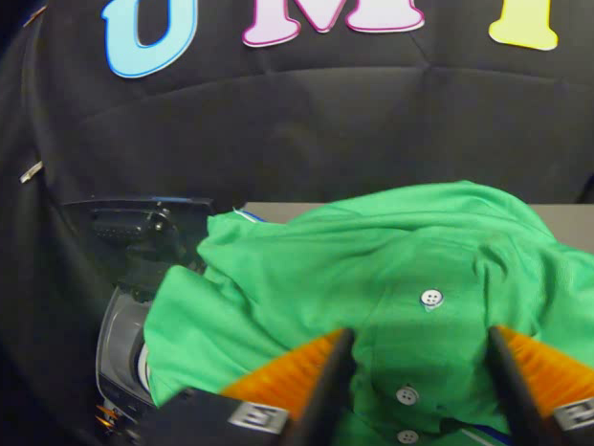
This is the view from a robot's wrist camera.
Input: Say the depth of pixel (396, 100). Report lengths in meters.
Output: roughly 0.596 meters
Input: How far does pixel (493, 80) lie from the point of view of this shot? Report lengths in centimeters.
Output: roughly 51.1 centimeters
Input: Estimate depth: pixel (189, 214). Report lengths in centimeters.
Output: roughly 34.7 centimeters
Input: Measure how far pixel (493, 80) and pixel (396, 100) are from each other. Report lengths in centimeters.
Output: roughly 22.4 centimeters
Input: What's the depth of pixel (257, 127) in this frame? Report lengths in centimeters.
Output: roughly 68.9 centimeters
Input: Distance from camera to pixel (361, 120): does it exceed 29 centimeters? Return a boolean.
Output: true
